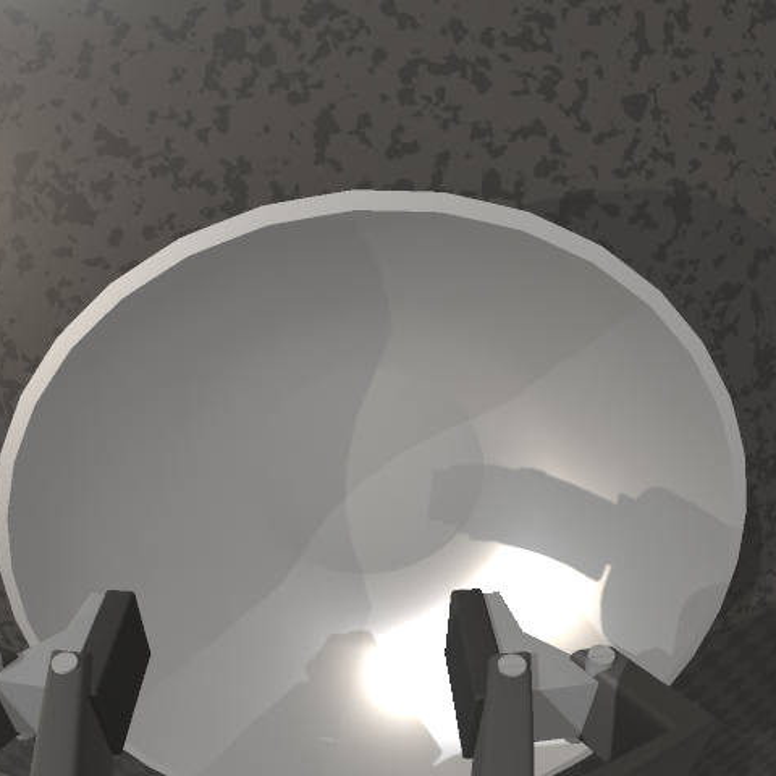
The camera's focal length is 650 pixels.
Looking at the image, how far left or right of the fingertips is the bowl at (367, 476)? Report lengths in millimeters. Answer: Right by 16 mm.
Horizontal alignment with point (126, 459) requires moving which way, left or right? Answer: Left.
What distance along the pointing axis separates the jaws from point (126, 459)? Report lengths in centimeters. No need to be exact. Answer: 4 cm.
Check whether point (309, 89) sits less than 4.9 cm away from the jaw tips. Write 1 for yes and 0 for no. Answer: 0
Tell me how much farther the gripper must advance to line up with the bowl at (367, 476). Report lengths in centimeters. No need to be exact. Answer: 6 cm.
